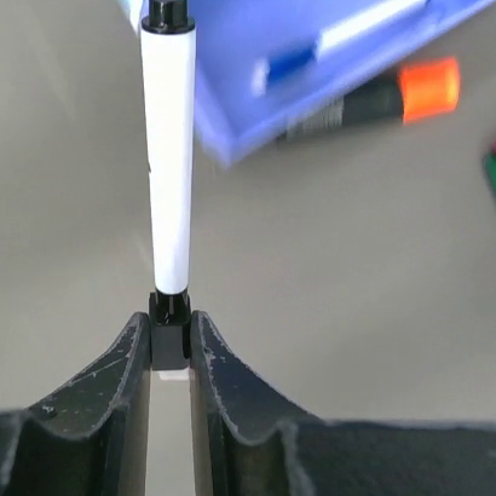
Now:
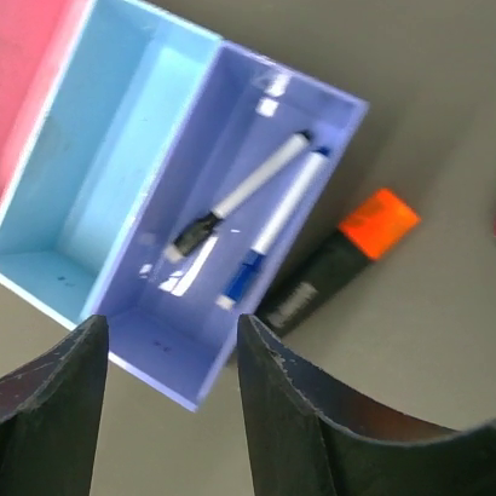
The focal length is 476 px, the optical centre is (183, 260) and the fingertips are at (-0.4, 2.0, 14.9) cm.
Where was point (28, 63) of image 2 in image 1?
out of view
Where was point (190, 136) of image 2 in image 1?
out of view
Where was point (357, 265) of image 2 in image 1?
[391, 113]
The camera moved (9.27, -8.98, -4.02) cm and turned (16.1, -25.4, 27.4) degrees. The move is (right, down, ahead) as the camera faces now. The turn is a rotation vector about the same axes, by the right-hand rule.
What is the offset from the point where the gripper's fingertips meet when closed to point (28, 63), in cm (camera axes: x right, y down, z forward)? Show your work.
Same point in image 1: out of view, so can't triangulate
Depth ≈ 32.4 cm
Right of the camera ≈ -10.7 cm
Down from the camera ≈ -13.6 cm
From the fingertips = (right, down, depth) - fingertips = (-10.7, -13.6, 32.4) - (-0.4, 2.0, 14.9) = (-10.3, -15.6, 17.5) cm
Would closing now pinch that exact spot? no
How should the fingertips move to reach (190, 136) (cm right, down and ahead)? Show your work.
Same point in image 1: out of view, so can't triangulate
Depth ≈ 24.6 cm
Right of the camera = (x - centre x) × depth / focal length = (190 - 183) × 24.6 / 476 = 0.4 cm
Down from the camera = (y - centre y) × depth / focal length = (136 - 260) × 24.6 / 476 = -6.4 cm
From the fingertips = (right, down, depth) - fingertips = (0.4, -6.4, 24.6) - (-0.4, 2.0, 14.9) = (0.8, -8.4, 9.7) cm
Would closing now pinch that exact spot? no
